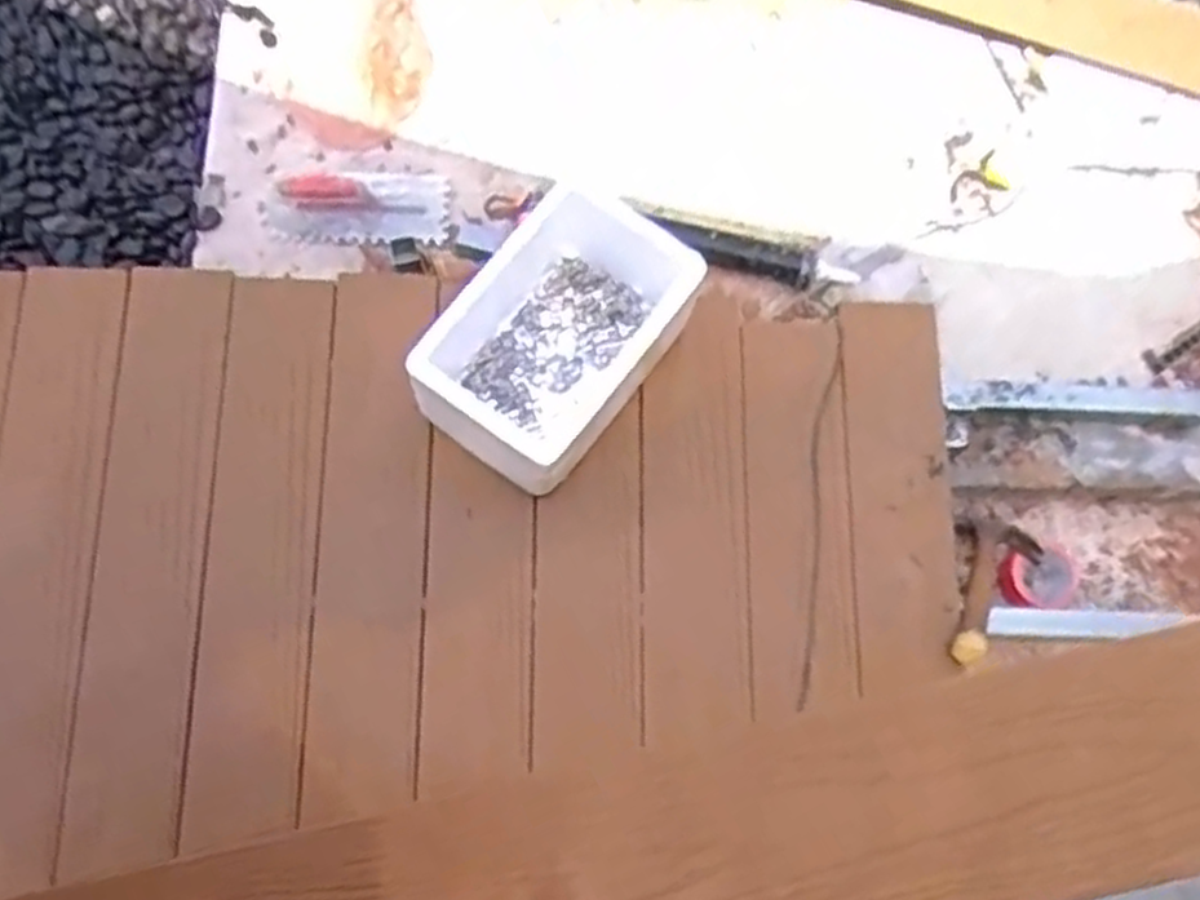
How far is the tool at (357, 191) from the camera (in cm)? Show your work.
Edge pixels: (277, 189), (438, 192)
Actual span across the line of sight ≈ 25.3 cm
Span in the image = √((438 - 277)² + (192 - 189)²) = 161 px
Focal length ≈ 970 px
Distance from the camera = focal length · actual span / span in the image = 970 · 25.3 / 161 = 152.4 cm
